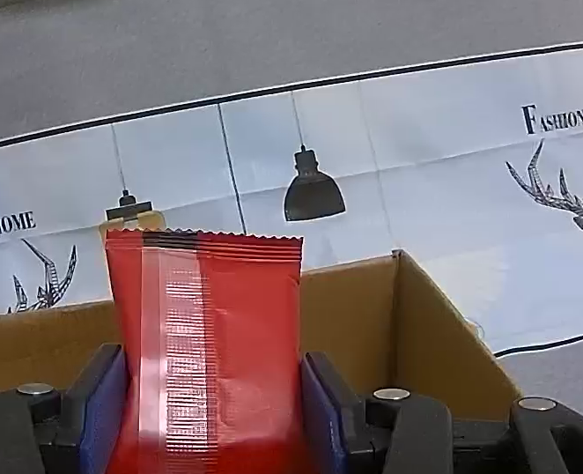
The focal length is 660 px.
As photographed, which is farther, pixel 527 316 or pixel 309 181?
pixel 309 181

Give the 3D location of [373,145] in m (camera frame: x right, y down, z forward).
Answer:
(0.079, -0.086, 0.620)

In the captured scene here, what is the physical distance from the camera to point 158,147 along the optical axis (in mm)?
585

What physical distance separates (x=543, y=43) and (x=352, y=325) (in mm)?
422

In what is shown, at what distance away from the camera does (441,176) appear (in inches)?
24.74

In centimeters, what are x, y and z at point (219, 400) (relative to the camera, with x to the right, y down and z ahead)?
(-1.5, 3.4, 13.5)

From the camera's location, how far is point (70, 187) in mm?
576

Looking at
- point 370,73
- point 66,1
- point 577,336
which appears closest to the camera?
point 577,336

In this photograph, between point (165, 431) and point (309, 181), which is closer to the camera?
point (165, 431)

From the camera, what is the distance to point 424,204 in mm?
623

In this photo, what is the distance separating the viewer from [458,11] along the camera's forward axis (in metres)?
0.623

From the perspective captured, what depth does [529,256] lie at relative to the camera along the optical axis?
1.947ft

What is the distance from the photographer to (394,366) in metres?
0.418

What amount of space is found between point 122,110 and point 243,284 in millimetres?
460

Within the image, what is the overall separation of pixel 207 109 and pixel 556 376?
1.235ft

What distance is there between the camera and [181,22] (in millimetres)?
574
